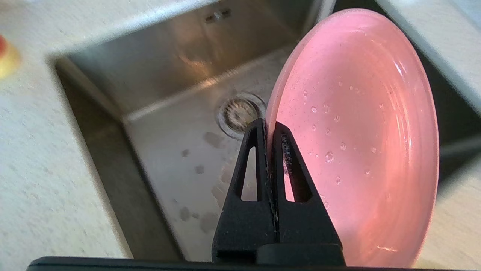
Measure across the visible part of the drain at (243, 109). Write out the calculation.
True span ≈ 11.8 cm
Opposite edges: (222, 130), (257, 96)
Apparent span = √((257 − 222)² + (130 − 96)²) = 49 px
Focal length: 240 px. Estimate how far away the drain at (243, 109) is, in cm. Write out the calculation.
Distance = focal length × true span / apparent span = 240 × 11.8 / 49 = 57.8 cm
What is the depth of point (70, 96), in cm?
31.4
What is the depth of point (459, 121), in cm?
39.6
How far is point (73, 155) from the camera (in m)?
0.27
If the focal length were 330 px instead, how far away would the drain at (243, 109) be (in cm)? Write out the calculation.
Distance = focal length × true span / apparent span = 330 × 11.8 / 49 = 79.5 cm
